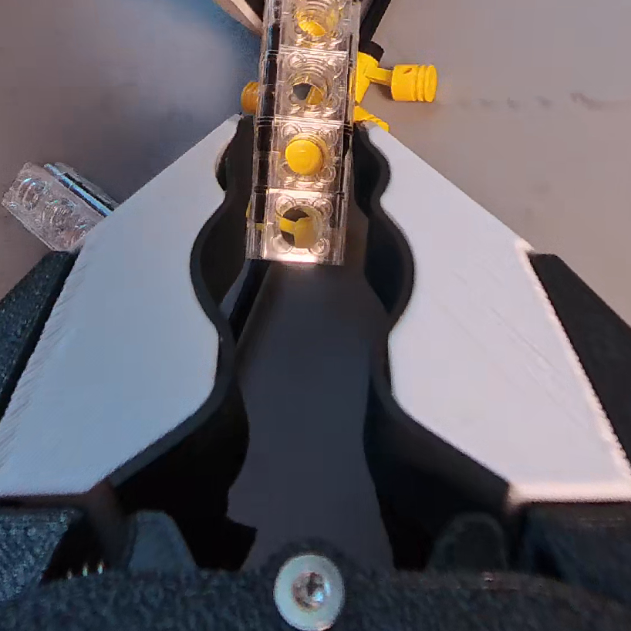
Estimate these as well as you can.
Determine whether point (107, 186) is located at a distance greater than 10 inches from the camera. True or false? false
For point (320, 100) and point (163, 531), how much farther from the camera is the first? roughly 3 inches
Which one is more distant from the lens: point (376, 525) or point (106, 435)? point (376, 525)
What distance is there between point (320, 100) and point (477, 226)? roughly 2 inches
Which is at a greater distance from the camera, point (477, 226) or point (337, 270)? point (337, 270)
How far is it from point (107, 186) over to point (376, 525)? roughly 5 inches
